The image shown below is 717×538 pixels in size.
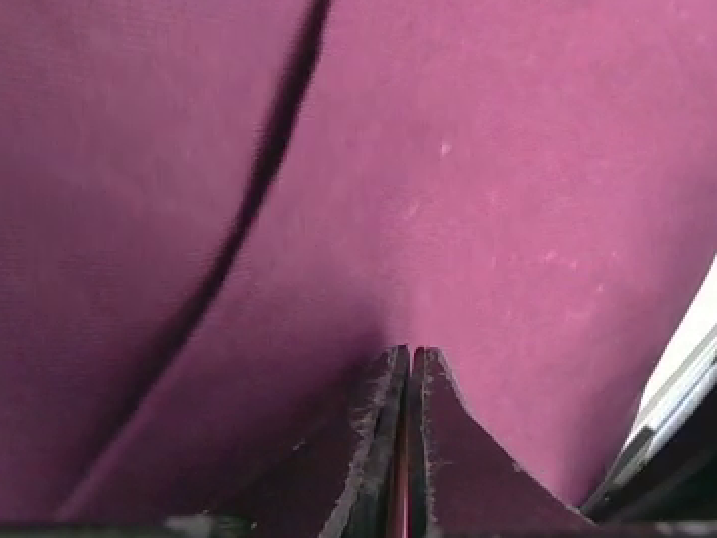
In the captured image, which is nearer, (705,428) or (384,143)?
(384,143)

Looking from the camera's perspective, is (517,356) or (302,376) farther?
(517,356)

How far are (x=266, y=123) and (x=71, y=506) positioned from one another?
0.211 feet

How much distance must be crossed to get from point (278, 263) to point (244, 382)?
2.1 cm

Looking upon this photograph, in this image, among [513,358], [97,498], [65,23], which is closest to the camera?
[65,23]

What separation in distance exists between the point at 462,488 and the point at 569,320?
13.3 cm

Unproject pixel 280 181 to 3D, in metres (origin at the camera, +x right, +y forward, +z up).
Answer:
(-0.012, 0.122, 0.013)

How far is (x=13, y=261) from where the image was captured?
104mm

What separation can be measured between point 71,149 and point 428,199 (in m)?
0.066

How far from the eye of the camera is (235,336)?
0.128 m

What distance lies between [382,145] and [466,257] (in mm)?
40

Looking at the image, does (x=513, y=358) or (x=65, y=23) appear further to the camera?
(x=513, y=358)

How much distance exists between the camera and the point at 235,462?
0.454 ft

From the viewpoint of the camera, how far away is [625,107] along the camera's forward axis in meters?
0.185

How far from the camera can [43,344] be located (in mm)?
111

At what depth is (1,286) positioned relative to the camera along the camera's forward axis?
0.104 m

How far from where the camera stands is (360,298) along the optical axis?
0.466 ft

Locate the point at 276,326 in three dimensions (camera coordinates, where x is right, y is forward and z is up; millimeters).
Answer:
(-13, 132, -9)

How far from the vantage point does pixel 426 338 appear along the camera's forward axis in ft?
0.530

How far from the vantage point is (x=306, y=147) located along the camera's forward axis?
0.122 meters

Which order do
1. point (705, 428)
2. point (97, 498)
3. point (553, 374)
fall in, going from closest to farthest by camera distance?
1. point (97, 498)
2. point (553, 374)
3. point (705, 428)

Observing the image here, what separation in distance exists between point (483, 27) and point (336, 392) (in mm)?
72

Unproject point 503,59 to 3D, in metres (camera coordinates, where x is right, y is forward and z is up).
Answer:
(0.028, 0.147, 0.040)
